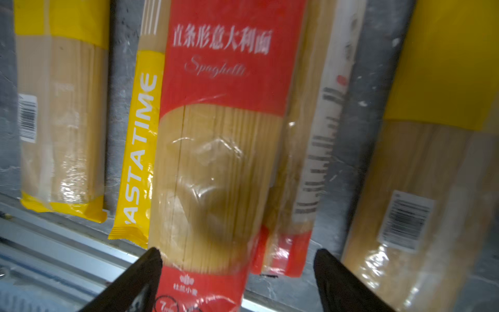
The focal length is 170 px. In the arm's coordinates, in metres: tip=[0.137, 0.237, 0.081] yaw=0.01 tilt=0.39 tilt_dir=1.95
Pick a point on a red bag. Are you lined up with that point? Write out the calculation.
Red bag: at (224, 81)
Where the gripper would land: (241, 235)
Error right in the image ≈ -0.011 m
Error up in the image ≈ 0.090 m
Image right, in the arm's axes = (cos(yaw), sin(yaw)) = (cos(0.01), sin(0.01)) = (1.000, 0.010)
Image up, in the arm's axes = (-sin(yaw), cos(yaw)) = (-0.010, 1.000)
Move = error right × image right + error up × image up = -0.011 × (1.000, 0.010) + 0.090 × (-0.010, 1.000) = (-0.012, 0.090) m
New position = tip + move = (0.137, 0.237) + (-0.012, 0.090) = (0.125, 0.327) m
Length of the move = √((-0.012)² + 0.090²) = 0.091 m
Lined up (within 0.02 m)? 0.091 ≥ 0.02, so no
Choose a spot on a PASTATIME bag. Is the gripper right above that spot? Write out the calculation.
PASTATIME bag: at (140, 140)
Where the gripper would land: (241, 235)
Error right in the image ≈ -0.081 m
Error up in the image ≈ 0.057 m
Image right, in the arm's axes = (cos(yaw), sin(yaw)) = (cos(0.01), sin(0.01)) = (1.000, 0.010)
Image up, in the arm's axes = (-sin(yaw), cos(yaw)) = (-0.010, 1.000)
Move = error right × image right + error up × image up = -0.081 × (1.000, 0.010) + 0.057 × (-0.010, 1.000) = (-0.082, 0.056) m
New position = tip + move = (0.137, 0.237) + (-0.082, 0.056) = (0.055, 0.293) m
Length of the move = √((-0.082)² + 0.056²) = 0.099 m
Lined up (within 0.02 m)? 0.099 ≥ 0.02, so no
